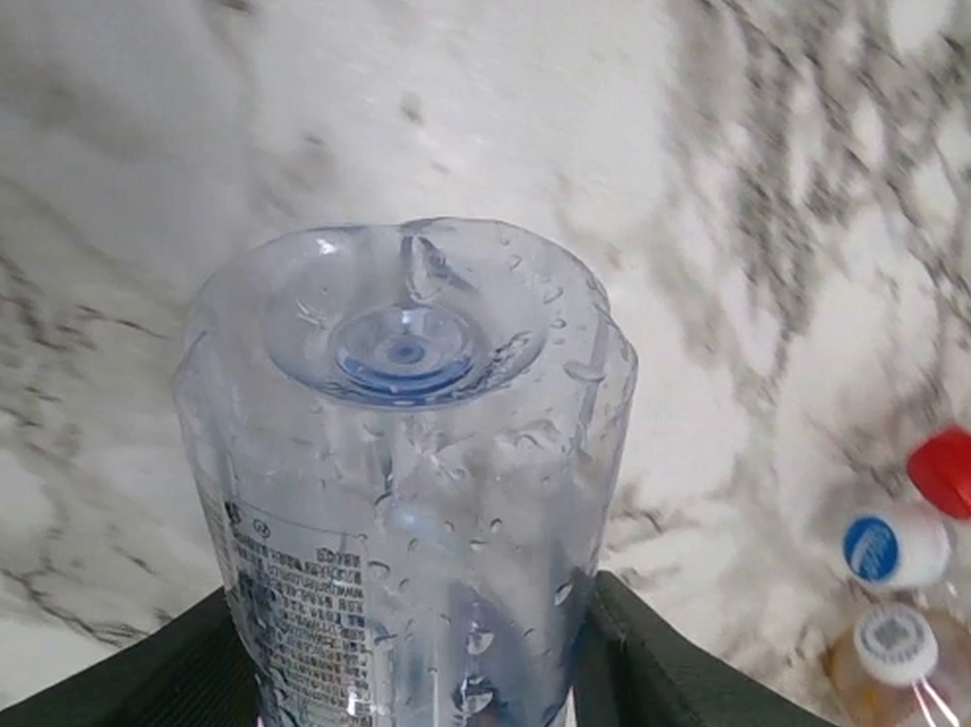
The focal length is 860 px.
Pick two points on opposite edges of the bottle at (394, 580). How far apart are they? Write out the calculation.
True span ≈ 5.3 cm
Edge pixels: (223, 580), (591, 580)
Span in the image = 591 − 223 = 368 px
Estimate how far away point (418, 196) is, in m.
0.193
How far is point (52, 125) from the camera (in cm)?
15.6
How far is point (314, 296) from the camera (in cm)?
11.6
